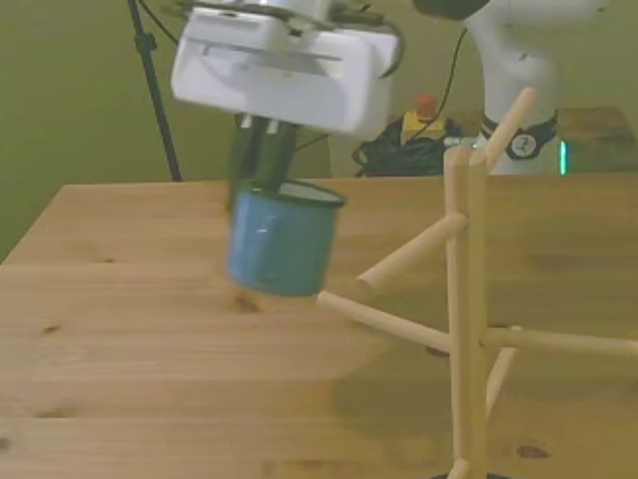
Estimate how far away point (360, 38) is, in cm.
56.7
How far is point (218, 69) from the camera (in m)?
0.63
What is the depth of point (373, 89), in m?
0.57
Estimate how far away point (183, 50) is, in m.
0.65
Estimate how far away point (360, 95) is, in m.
0.56
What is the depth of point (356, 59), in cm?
56.5
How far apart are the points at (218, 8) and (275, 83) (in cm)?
8.5
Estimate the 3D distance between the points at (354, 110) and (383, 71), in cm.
4.4
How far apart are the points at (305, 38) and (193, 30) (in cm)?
11.5
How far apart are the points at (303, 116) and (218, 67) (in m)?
0.10
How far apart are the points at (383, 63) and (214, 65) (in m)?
0.15
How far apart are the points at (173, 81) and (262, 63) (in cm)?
9.3
